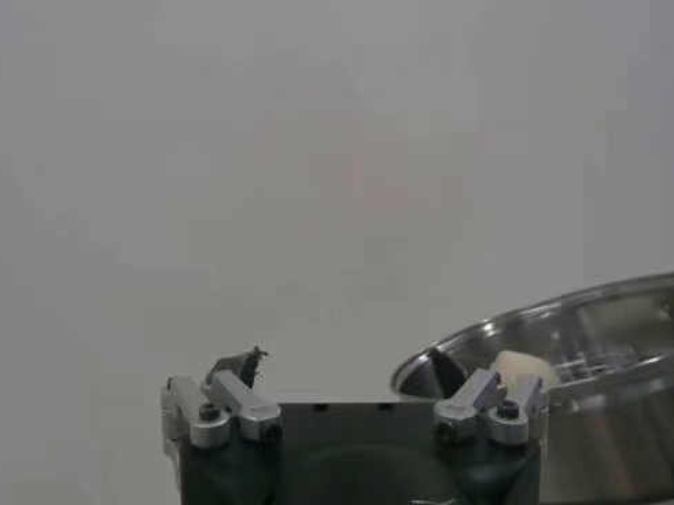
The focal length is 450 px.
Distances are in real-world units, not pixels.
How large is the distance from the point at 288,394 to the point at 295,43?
507 millimetres

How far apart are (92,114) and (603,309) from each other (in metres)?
0.662

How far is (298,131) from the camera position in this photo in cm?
65.2

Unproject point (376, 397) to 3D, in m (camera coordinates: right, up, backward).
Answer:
(0.058, -0.214, -0.668)

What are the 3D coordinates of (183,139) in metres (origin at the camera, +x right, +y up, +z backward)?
(-0.213, 0.156, -0.618)

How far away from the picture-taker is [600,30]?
0.787 meters

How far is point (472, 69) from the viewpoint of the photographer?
72.0 cm

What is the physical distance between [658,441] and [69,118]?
2.270 feet

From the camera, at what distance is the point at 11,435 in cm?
57.5

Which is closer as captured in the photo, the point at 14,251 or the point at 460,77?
the point at 14,251

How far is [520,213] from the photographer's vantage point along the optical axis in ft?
2.389

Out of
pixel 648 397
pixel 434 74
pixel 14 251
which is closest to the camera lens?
pixel 648 397

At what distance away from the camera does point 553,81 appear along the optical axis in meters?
0.756

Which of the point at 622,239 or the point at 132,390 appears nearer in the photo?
the point at 132,390

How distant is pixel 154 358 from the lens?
24.00 inches

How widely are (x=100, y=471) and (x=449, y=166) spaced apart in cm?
66.5

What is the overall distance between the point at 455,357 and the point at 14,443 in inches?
22.77

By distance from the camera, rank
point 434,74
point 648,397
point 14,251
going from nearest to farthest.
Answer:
1. point 648,397
2. point 14,251
3. point 434,74

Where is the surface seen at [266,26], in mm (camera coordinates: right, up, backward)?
(-101, 324, -645)

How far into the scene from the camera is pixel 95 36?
0.593 m

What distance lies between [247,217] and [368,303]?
21.5 centimetres

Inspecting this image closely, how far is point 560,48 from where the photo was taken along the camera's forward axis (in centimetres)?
76.4
